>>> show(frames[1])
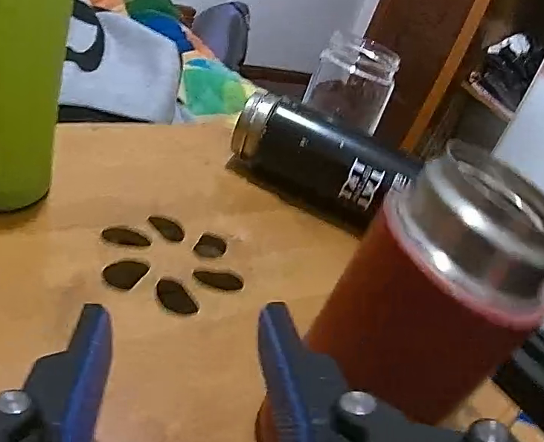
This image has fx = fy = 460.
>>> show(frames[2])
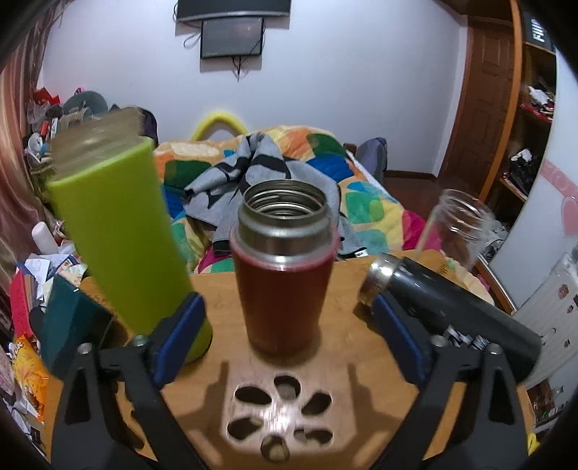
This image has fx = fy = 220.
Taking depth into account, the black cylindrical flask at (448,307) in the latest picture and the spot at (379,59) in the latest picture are 1.88 m apart.
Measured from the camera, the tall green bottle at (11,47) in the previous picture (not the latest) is 0.17 m away.
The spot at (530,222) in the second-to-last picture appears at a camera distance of 0.10 m.
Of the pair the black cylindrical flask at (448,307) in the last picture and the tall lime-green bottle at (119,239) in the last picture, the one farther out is the black cylindrical flask.
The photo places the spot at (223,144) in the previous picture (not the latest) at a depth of 0.37 m.
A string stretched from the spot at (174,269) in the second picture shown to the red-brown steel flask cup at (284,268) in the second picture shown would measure 0.07 m.
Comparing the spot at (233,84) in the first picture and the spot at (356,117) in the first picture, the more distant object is the spot at (233,84) in the first picture.
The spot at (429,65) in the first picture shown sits 2.20 m from the camera.
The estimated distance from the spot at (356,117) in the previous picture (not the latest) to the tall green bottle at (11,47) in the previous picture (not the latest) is 0.27 m.
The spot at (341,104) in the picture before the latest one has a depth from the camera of 0.36 m.
